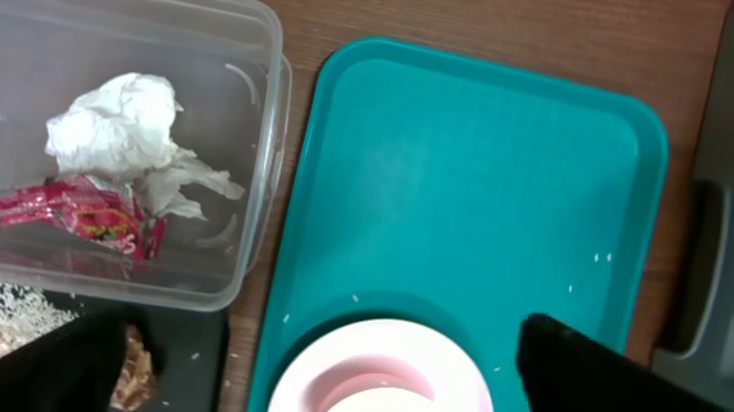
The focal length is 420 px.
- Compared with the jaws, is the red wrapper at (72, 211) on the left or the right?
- Left
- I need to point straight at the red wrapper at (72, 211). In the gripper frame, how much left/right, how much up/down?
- Left 6.9 inches, then down 3.0 inches
